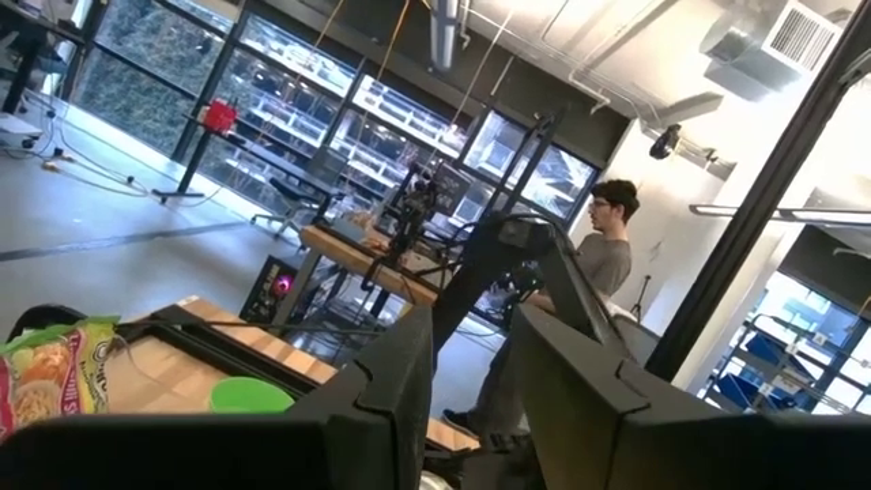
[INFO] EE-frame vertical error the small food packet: 6.4 inches down
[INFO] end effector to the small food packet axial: 8.7 inches
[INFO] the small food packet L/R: Left
